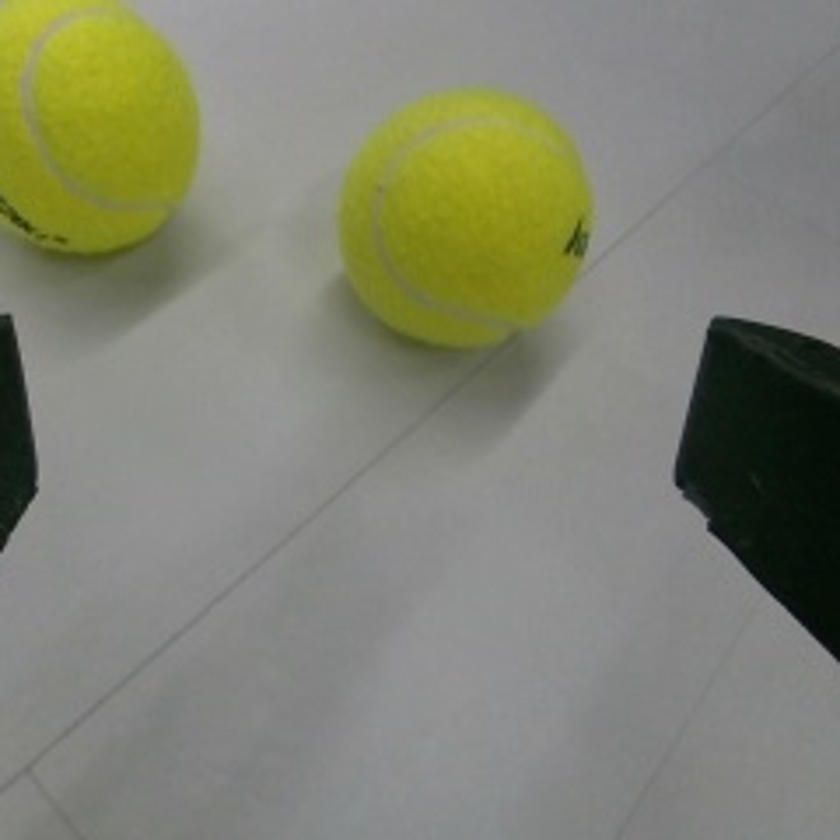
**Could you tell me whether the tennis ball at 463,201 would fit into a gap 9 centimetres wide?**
yes

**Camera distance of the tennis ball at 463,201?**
6.8 inches from the camera.

